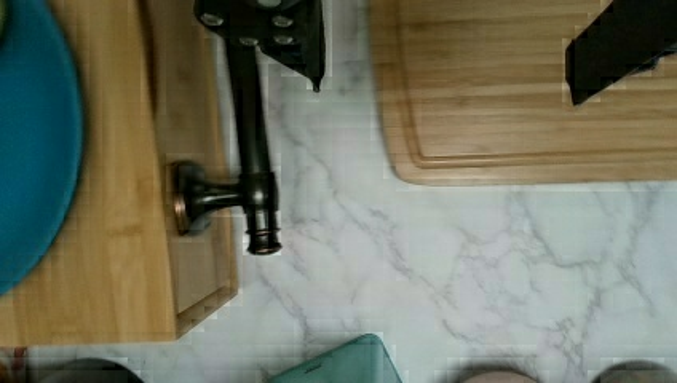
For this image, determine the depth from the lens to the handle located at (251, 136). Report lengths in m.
0.328 metres
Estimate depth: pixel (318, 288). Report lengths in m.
0.420 metres
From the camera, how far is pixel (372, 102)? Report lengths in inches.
16.2 inches
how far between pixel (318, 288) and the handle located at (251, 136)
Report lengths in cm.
15.6 centimetres
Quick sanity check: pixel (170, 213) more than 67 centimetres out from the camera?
No
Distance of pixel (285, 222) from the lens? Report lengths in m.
0.421 metres
